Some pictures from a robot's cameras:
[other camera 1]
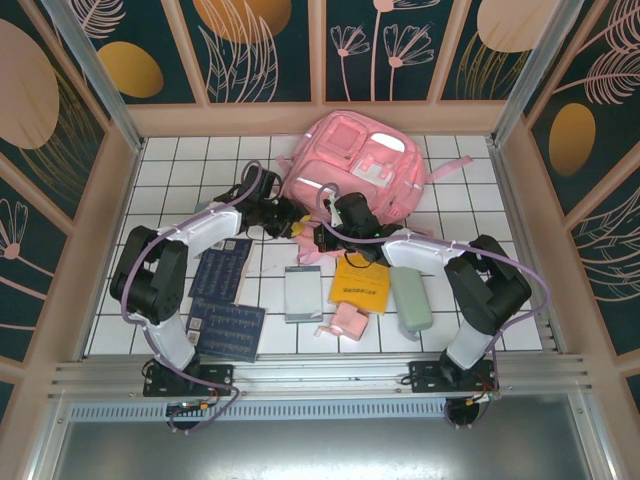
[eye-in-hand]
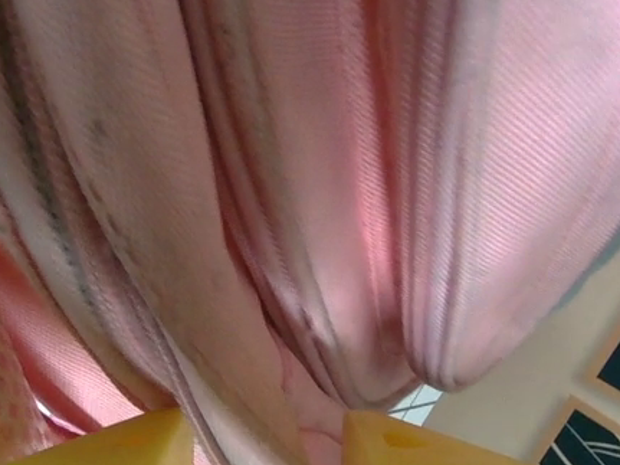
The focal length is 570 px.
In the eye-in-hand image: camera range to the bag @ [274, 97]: 77 millimeters.
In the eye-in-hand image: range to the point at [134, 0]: 62 millimeters.
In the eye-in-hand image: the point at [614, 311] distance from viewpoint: 654 millimeters.
